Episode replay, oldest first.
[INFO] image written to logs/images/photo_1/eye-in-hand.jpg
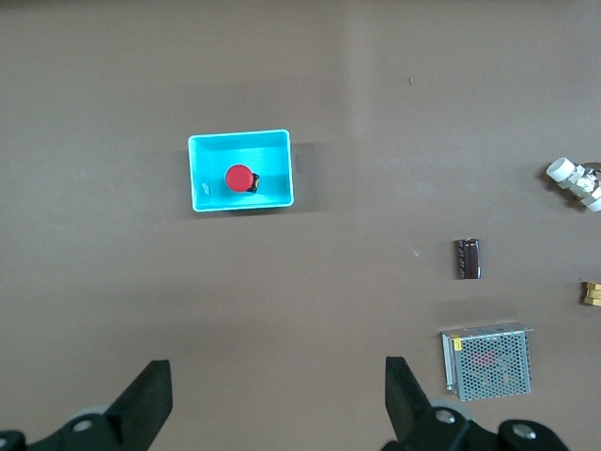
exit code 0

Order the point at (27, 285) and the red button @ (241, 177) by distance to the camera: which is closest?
The red button @ (241, 177).

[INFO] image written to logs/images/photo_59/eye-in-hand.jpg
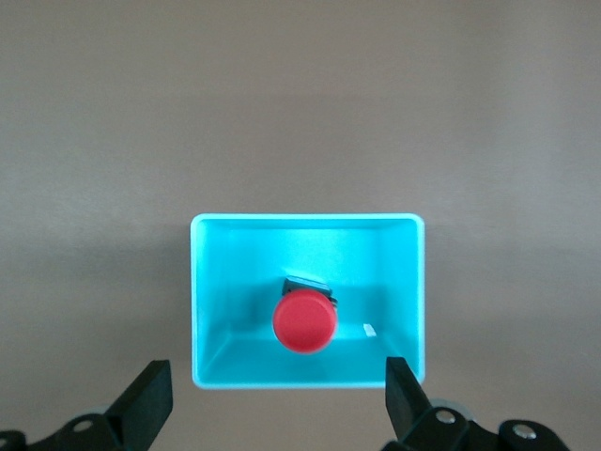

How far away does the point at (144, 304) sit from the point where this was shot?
Roughly 29.2 cm.

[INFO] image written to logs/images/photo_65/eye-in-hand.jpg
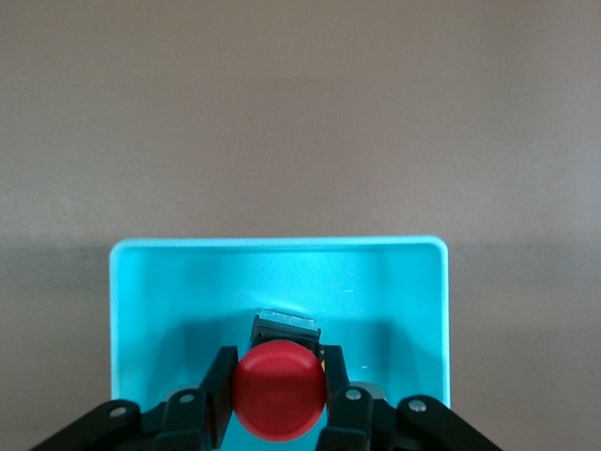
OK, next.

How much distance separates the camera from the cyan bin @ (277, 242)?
Roughly 16.1 cm.

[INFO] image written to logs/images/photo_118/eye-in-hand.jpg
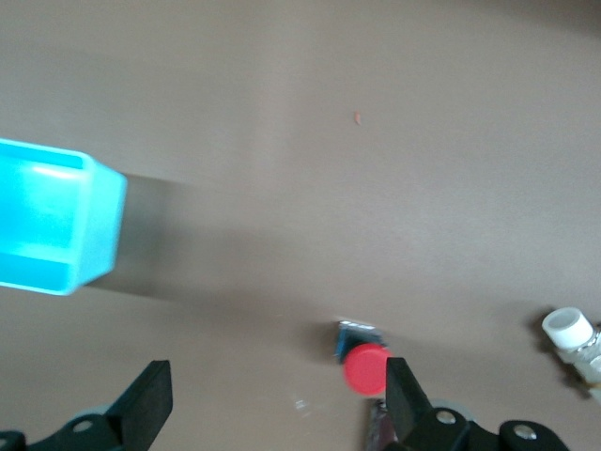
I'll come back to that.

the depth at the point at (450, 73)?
Roughly 33.9 cm.

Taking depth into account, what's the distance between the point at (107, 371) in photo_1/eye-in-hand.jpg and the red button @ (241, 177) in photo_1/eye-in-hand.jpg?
Roughly 39.7 cm.

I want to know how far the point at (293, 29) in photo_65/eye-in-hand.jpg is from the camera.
Roughly 22.3 cm.

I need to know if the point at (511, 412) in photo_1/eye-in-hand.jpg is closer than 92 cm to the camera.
Yes.

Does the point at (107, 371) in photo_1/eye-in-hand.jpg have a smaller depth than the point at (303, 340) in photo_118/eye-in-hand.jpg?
No.

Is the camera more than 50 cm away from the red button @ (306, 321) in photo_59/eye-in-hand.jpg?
No.

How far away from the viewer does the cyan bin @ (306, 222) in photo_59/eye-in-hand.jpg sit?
Roughly 25.0 cm.

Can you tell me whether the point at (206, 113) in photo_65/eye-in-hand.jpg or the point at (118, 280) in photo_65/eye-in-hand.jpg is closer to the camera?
The point at (118, 280) in photo_65/eye-in-hand.jpg.

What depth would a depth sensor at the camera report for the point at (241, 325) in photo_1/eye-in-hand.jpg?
Roughly 58.9 cm.

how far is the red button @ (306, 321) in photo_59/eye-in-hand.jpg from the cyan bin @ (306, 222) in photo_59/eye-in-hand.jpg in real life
Roughly 6.9 cm.

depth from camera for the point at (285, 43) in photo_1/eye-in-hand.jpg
Roughly 57.5 cm.

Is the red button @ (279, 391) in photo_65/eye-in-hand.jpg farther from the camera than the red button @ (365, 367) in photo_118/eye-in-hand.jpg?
No.

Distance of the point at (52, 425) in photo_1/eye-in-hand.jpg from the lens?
Roughly 59.8 cm.

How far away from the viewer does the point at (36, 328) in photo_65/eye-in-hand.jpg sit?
Roughly 21.8 cm.

